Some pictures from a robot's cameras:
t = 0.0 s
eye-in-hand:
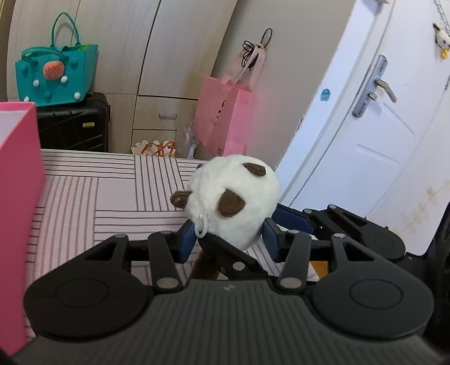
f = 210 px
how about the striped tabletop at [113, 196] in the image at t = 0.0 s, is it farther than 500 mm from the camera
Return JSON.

{"estimate": false}

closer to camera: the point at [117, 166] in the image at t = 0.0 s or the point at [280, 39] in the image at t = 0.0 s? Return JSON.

{"estimate": "point at [117, 166] in the image at t = 0.0 s"}

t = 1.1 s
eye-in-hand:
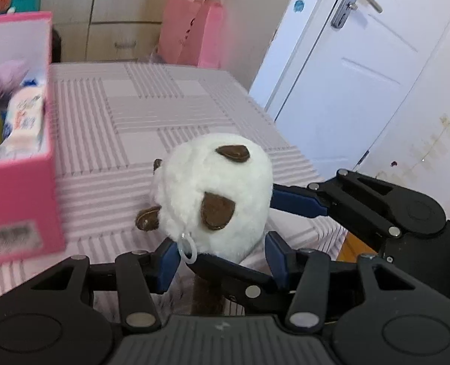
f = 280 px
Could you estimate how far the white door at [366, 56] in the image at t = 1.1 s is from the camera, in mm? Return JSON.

{"estimate_mm": 817}

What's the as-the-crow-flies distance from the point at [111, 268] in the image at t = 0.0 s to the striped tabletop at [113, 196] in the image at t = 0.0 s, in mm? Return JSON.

{"estimate_mm": 210}

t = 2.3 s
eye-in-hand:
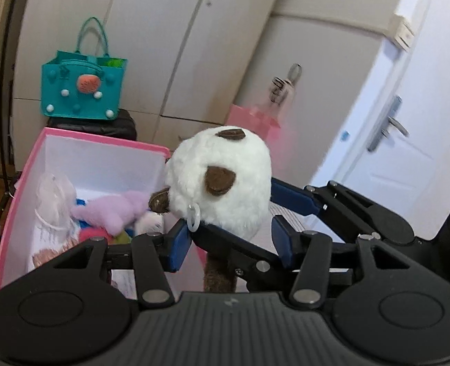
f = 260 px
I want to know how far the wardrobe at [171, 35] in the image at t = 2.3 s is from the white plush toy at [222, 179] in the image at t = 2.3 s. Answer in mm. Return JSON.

{"estimate_mm": 1005}

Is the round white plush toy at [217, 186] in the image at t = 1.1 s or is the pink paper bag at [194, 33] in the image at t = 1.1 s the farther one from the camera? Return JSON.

{"estimate": "pink paper bag"}

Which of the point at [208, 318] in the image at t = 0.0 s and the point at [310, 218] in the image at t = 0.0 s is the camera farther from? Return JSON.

{"estimate": "point at [310, 218] in the image at t = 0.0 s"}

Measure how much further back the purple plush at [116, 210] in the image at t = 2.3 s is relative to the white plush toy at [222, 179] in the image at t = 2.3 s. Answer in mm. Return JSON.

{"estimate_mm": 160}

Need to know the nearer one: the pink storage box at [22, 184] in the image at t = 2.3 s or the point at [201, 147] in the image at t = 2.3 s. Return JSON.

{"estimate": "point at [201, 147] in the image at t = 2.3 s"}

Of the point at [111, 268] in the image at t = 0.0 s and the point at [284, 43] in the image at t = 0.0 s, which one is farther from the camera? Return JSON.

{"estimate": "point at [284, 43] in the image at t = 0.0 s"}

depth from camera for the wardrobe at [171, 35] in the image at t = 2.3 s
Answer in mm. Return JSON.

{"estimate_mm": 907}

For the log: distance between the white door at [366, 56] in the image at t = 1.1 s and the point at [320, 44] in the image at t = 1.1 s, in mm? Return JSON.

{"estimate_mm": 253}

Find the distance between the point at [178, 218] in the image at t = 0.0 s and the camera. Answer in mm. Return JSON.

{"estimate_mm": 256}

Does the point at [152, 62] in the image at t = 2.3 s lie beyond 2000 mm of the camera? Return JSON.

{"estimate": false}

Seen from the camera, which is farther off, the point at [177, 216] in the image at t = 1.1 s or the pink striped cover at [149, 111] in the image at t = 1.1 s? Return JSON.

{"estimate": "pink striped cover at [149, 111] in the image at t = 1.1 s"}

